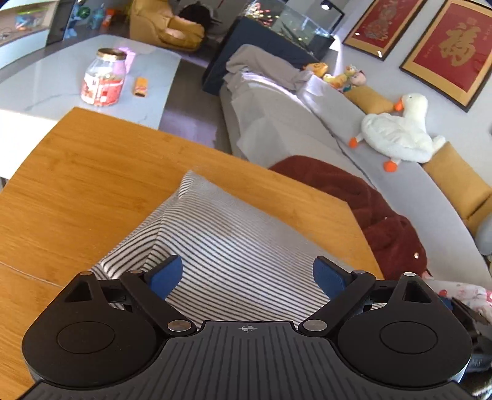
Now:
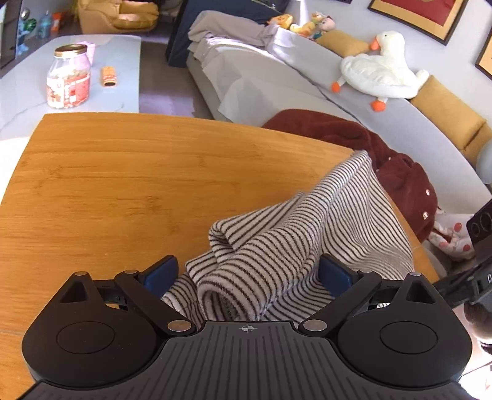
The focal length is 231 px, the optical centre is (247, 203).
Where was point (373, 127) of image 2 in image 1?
[380, 186]
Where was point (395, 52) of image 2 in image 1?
[417, 115]
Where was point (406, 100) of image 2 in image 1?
[419, 164]
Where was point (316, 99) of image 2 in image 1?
[331, 151]
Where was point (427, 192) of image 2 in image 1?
[416, 256]
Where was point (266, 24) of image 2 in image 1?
[301, 69]
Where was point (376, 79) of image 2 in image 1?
[392, 139]
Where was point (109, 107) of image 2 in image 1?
[134, 116]
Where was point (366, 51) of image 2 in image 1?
[389, 111]
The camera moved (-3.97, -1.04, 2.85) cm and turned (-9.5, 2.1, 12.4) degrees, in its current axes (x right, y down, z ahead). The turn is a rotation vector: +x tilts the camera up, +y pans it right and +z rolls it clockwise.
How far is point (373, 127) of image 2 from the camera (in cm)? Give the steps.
Match in image 1: (380, 186)
Lens distortion: too large to triangulate
Estimated depth ≈ 101.6 cm
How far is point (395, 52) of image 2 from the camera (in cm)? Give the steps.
Match in image 1: (417, 115)
Lens distortion: too large to triangulate
Estimated depth ≈ 93.0 cm
